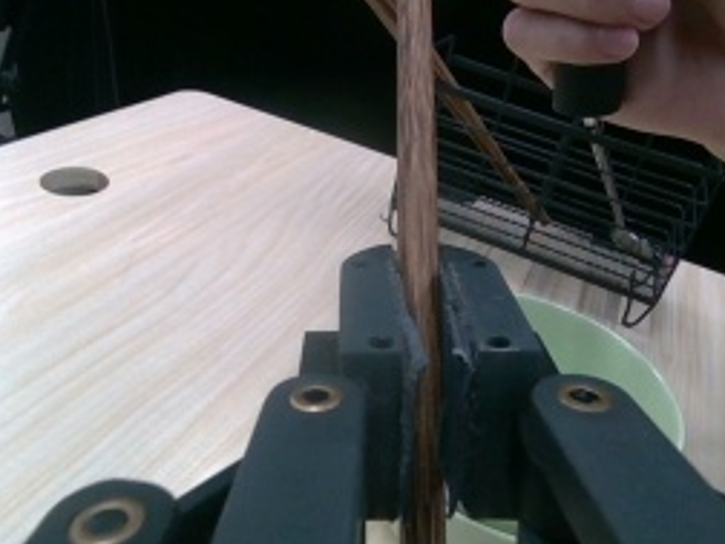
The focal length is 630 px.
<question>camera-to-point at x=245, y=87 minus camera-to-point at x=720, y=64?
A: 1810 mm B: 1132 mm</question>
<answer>B: 1132 mm</answer>
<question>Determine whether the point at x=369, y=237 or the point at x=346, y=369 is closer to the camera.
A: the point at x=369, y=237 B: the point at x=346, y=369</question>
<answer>B: the point at x=346, y=369</answer>
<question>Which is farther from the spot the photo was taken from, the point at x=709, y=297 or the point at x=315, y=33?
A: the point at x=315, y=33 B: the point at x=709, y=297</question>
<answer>A: the point at x=315, y=33</answer>
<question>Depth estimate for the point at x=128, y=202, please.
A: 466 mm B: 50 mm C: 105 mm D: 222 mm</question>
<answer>A: 466 mm</answer>
